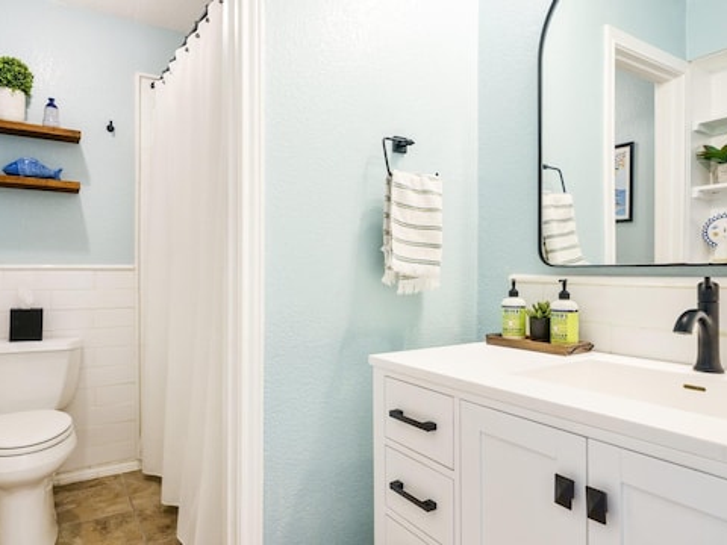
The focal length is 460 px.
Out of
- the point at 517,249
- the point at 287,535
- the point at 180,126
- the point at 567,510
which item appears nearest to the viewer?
the point at 567,510

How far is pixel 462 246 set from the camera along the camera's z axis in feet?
5.71

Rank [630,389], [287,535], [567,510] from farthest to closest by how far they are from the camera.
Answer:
[287,535], [630,389], [567,510]

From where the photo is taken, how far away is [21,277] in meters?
2.17

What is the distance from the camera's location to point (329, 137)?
1.44 metres

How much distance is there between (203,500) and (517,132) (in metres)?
1.65

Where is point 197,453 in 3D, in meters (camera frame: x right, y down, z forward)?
(-0.62, 0.68, 1.69)

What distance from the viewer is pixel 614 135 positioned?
53.8 inches

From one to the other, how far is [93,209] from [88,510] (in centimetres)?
147

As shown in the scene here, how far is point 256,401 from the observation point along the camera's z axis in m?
1.31

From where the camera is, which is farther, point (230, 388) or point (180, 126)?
point (180, 126)

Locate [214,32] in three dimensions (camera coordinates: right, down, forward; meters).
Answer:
(-0.52, -0.84, 1.58)

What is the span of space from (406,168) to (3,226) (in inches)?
78.0

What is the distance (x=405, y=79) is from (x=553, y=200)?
25.2 inches

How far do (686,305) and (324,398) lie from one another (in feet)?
3.28

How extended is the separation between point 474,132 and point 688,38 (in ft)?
2.28

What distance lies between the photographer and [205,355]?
64.2 inches

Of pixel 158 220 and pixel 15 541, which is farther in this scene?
pixel 158 220

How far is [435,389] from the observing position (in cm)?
108

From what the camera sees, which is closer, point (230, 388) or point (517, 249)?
point (230, 388)

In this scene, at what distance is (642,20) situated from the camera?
4.29 ft

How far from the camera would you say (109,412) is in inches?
94.0

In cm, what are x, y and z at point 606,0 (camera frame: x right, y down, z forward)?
(71, -79, 140)
